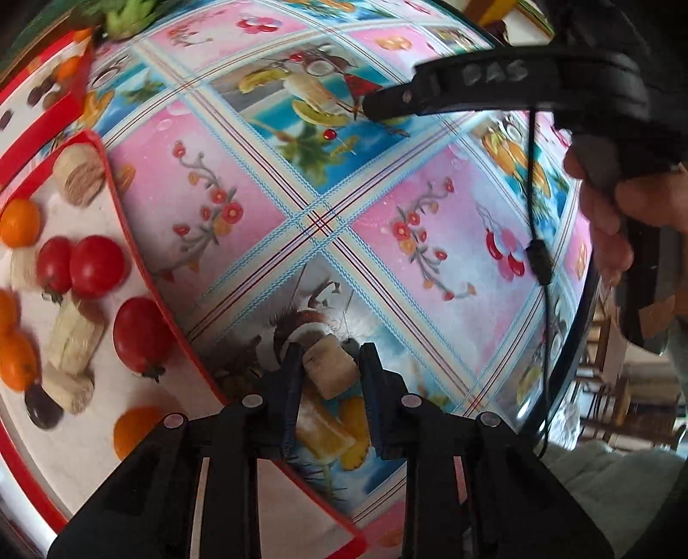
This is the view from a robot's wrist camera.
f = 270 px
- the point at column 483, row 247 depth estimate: 16 cm
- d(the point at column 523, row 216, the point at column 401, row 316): 15 cm
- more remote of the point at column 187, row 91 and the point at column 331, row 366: the point at column 187, row 91
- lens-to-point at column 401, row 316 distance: 14 cm
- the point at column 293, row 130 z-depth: 14 cm
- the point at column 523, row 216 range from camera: 18 cm
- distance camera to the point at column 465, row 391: 14 cm
